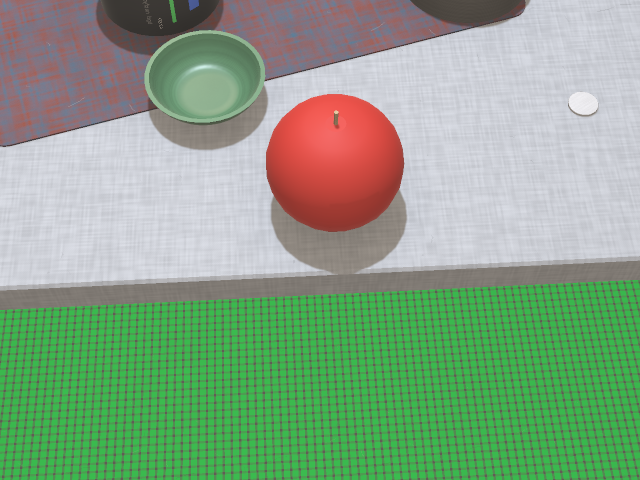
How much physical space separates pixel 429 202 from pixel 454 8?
0.157 metres

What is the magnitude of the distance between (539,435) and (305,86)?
80.8cm

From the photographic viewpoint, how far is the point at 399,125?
0.680 meters

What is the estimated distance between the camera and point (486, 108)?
27.07 inches

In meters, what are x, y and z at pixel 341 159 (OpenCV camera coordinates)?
(0.012, -0.045, 0.576)

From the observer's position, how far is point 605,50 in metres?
0.715

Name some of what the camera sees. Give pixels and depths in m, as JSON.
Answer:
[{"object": "coin", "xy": [583, 104], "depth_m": 0.687}]

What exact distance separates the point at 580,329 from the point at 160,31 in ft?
2.991

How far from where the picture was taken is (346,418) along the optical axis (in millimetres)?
1364

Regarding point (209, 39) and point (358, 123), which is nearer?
point (358, 123)

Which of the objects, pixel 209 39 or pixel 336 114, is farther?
pixel 209 39

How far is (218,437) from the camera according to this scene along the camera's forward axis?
53.11 inches

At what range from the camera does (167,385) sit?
1.388 meters

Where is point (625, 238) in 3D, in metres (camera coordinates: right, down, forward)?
(0.190, -0.001, 0.634)

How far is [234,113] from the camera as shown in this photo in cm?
65.6

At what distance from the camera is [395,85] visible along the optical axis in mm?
698

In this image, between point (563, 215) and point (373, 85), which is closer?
point (563, 215)

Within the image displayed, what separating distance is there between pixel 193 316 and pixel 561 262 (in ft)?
2.906
